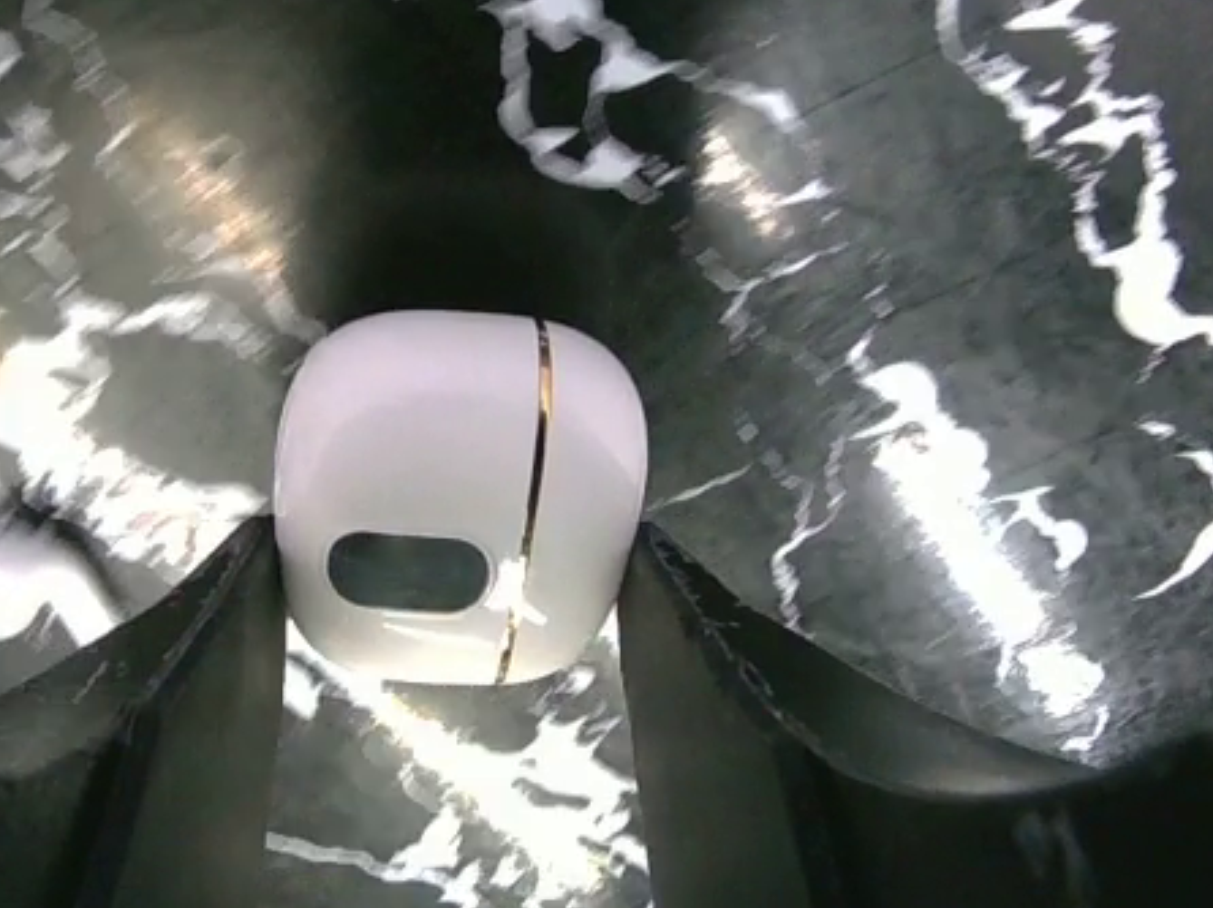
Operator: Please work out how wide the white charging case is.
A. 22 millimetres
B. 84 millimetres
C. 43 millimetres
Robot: C
